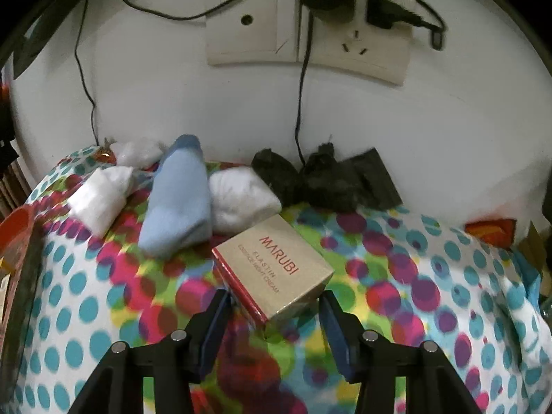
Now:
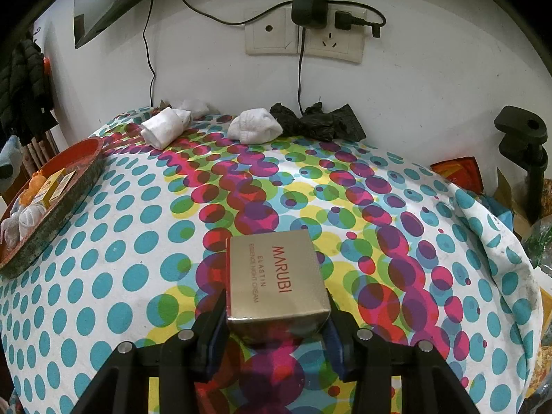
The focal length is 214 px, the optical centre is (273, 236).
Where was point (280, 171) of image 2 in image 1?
hidden
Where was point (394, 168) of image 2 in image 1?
[435, 247]
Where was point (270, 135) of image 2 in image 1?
[262, 218]
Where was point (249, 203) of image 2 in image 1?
[256, 389]
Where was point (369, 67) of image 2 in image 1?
[413, 94]
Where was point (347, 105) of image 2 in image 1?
[374, 151]
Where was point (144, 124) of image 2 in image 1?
[69, 204]
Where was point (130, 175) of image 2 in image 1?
[68, 291]
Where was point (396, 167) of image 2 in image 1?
[435, 245]
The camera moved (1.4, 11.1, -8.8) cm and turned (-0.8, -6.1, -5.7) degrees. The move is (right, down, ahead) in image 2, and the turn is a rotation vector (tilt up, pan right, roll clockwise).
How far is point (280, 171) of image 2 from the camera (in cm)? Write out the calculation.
Same point in image 1: hidden, so can't triangulate
Depth ≈ 21.8 cm
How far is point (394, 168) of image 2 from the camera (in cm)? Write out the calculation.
Same point in image 1: (435, 247)
Lens distortion: too large to triangulate
Depth ≈ 23.0 cm
